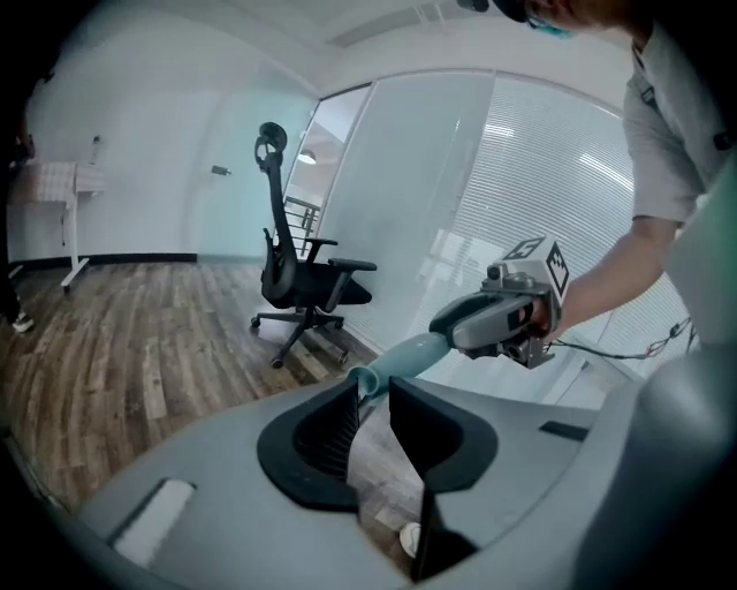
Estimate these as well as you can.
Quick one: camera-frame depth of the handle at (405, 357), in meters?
Roughly 0.126 m.
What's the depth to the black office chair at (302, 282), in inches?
The camera is 35.0 in from the black office chair at (302, 282).
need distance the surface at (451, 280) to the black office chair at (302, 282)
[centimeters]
roughly 86.1 cm
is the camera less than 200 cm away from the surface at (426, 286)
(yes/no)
Yes.
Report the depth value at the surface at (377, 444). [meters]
The depth is 0.631 m.
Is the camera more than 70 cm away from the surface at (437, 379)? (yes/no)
Yes.
